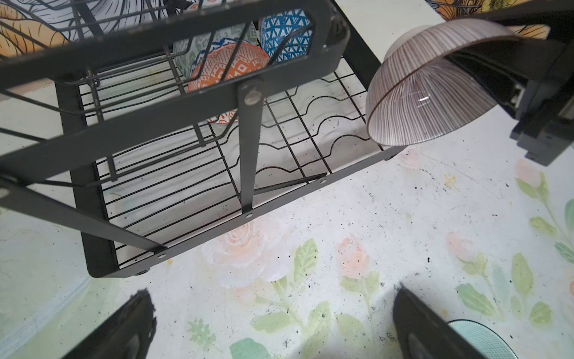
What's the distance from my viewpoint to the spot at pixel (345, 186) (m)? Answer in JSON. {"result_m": 0.363}
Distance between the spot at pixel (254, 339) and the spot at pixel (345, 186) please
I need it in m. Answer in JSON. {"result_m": 0.215}
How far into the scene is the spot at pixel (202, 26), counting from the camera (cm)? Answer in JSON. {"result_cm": 6.9}
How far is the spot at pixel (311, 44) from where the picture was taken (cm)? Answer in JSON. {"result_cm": 9.9}
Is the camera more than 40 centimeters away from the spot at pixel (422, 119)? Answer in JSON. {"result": false}
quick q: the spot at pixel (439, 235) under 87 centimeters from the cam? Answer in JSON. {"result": true}
